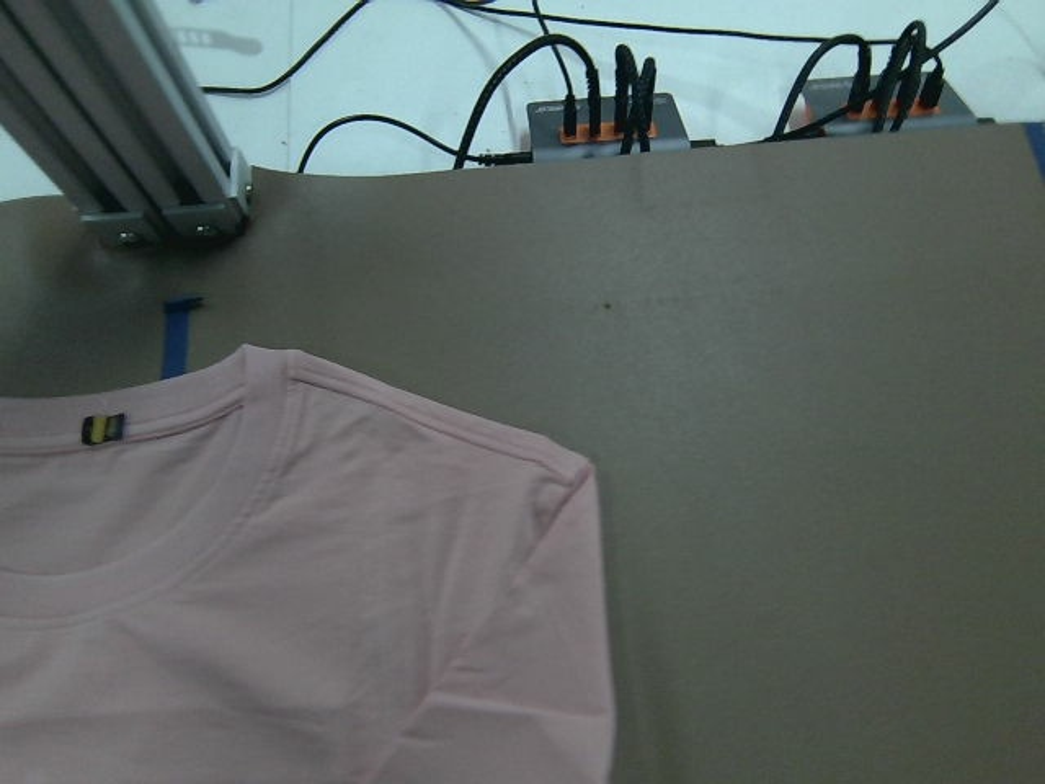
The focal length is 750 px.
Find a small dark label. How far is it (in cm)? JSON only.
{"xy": [105, 428], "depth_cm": 30.9}
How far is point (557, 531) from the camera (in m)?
0.294
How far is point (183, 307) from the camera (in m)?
0.329
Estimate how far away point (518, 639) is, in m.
0.280
